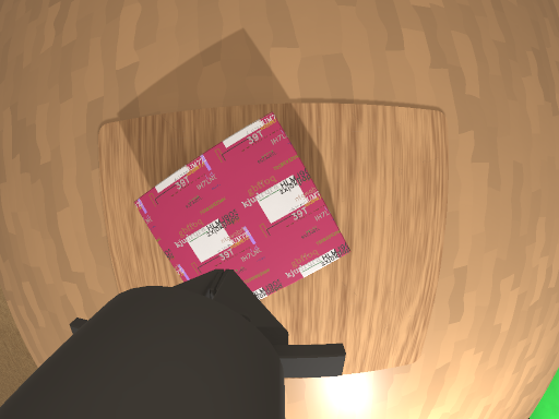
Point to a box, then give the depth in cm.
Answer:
(245, 213), 19.9 cm

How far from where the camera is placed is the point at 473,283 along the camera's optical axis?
0.257m

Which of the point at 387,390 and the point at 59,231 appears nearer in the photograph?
the point at 59,231

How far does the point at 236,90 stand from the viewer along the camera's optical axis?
0.223 m

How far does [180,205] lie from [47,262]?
24.7cm

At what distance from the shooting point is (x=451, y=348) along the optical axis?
27.4 cm

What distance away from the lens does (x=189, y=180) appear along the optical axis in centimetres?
19.5

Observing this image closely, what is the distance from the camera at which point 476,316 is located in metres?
0.266

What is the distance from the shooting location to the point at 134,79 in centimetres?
22.0

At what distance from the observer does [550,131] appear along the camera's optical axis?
222 millimetres

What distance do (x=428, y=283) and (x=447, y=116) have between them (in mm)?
178

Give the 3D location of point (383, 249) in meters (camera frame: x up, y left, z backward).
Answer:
(-0.039, -0.102, -0.246)

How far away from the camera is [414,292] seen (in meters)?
0.255

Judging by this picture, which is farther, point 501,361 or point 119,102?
point 501,361

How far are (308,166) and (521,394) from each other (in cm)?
67.8

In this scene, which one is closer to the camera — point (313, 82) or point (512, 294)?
point (313, 82)

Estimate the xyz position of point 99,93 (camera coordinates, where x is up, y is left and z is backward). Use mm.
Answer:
(123, 190, -221)

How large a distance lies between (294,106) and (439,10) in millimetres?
212
